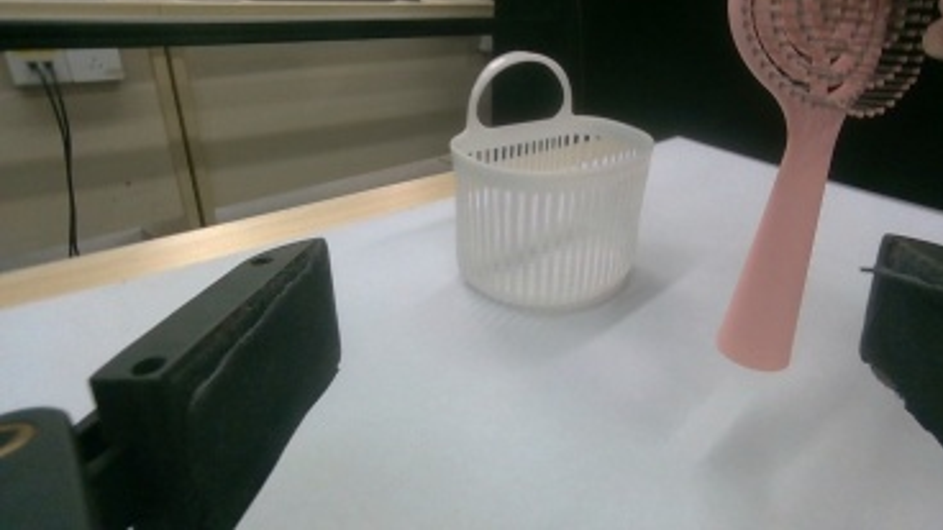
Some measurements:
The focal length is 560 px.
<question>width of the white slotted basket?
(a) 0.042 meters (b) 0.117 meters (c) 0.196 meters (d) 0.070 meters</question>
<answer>b</answer>
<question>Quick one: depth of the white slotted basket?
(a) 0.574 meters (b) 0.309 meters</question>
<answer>b</answer>
